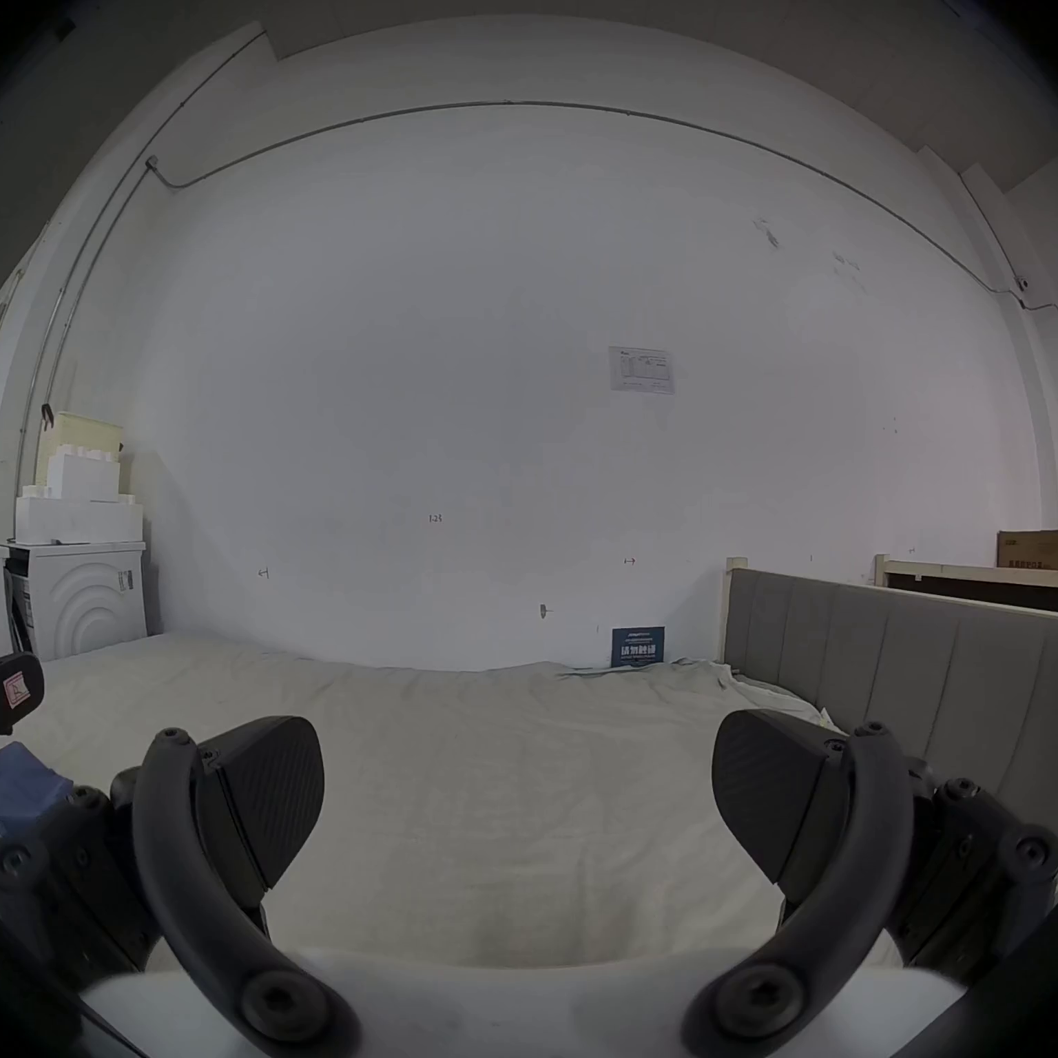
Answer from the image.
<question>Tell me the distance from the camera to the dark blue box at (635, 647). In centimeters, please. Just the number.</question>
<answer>120.2</answer>
